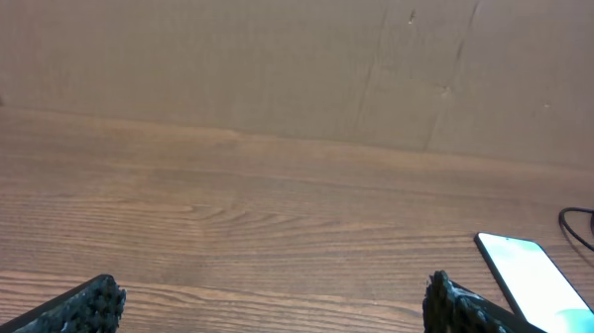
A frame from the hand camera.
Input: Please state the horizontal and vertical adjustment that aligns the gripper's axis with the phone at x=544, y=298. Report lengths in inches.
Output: It's 10.6 inches to the right and 6.9 inches down.
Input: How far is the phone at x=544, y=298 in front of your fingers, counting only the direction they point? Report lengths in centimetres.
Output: 16.4 centimetres or so.
